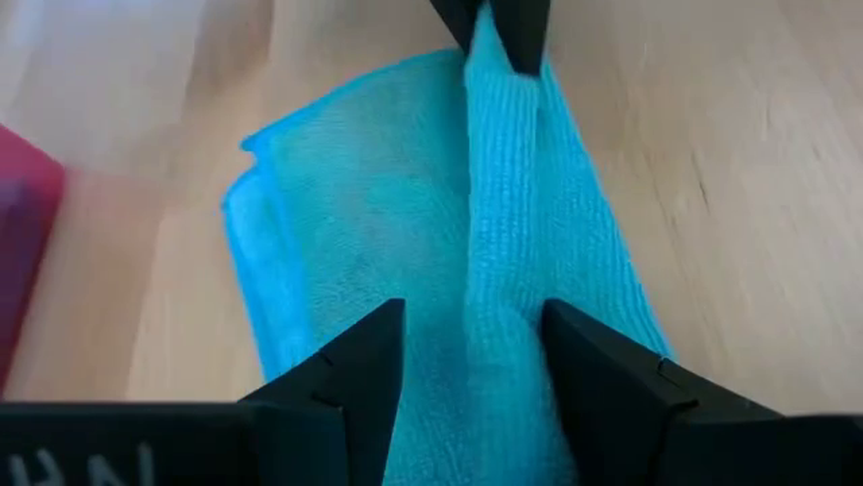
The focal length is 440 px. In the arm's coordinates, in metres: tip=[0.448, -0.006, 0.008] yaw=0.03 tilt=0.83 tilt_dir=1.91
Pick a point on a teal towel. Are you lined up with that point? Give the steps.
Teal towel: at (418, 196)
Going straight down, the gripper lands at: (475, 323)
Gap right in the picture: about -0.019 m
Gap up in the picture: about 0.045 m
Picture right, in the arm's axes = (cos(yaw), sin(yaw)) = (cos(0.03), sin(0.03)) = (1.000, 0.030)
Picture up, in the arm's axes = (-sin(yaw), cos(yaw)) = (-0.030, 1.000)
Move = gap right * picture right + gap up * picture up = -0.019 * (1.000, 0.030) + 0.045 * (-0.030, 1.000) = (-0.020, 0.044) m
Target = tip + move = (0.448, -0.006) + (-0.020, 0.044) = (0.428, 0.038) m
Distance to move = sqrt((-0.020)^2 + 0.044^2) = 0.048 m
Lined up (within 0.02 m)? 0.048 >= 0.02, so no
